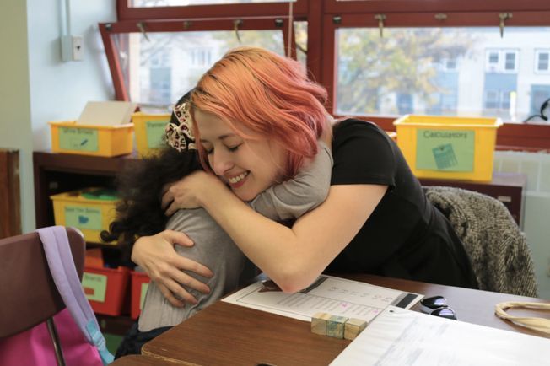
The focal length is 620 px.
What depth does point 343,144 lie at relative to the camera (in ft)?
4.16

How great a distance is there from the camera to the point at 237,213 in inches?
46.1

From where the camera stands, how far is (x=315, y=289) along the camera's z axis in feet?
3.84

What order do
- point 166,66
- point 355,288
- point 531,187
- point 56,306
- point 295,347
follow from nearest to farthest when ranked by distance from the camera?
point 295,347
point 355,288
point 56,306
point 531,187
point 166,66

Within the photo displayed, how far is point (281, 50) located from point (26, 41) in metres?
1.05

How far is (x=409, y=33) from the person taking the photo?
250cm

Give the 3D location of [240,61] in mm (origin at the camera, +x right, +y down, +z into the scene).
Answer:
(-66, -232, 1186)

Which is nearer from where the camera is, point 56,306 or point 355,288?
point 355,288

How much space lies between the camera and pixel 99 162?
95.1 inches

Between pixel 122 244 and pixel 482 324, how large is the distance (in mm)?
803

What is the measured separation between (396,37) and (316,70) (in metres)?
0.35

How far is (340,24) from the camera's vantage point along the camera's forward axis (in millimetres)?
2521

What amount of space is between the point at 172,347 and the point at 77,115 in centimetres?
207

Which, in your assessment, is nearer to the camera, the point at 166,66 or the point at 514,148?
the point at 514,148

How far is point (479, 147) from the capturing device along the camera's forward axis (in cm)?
202

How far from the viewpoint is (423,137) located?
6.81ft

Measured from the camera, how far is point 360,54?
257 cm

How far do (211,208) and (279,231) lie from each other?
154 millimetres

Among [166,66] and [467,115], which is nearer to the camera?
[467,115]

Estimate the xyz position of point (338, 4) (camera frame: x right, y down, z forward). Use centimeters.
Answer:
(26, -73, 253)

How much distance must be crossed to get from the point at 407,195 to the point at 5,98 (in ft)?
6.23

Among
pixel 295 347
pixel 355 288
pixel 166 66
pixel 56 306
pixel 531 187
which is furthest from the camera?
pixel 166 66

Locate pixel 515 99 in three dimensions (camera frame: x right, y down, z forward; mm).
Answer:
(923, -322, 2367)
